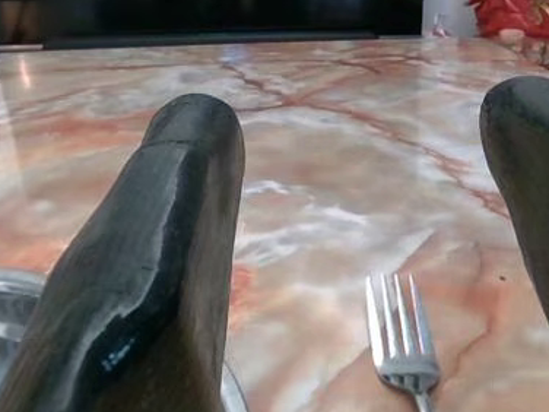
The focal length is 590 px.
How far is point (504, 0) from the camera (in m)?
1.42
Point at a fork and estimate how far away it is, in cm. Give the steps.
Location: (400, 345)
Edges: (388, 385), (438, 374)
Span in the image = √((438 - 388)² + (385 - 374)²) = 51 px
Real span ≈ 1.9 cm
Distance from the camera = focal length × real span / span in the image = 590 × 1.9 / 51 = 22.0 cm
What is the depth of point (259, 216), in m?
0.35
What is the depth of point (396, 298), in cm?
26.6
